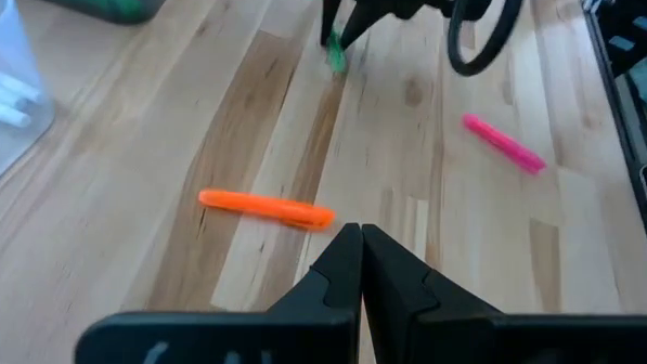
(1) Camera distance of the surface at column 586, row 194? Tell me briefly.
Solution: The depth is 32.6cm.
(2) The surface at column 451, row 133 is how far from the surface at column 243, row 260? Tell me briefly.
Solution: I get 21.3cm.
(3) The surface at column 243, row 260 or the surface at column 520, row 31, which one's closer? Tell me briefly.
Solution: Going with the surface at column 243, row 260.
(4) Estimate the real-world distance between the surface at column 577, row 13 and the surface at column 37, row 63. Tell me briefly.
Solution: Just about 63.5cm.
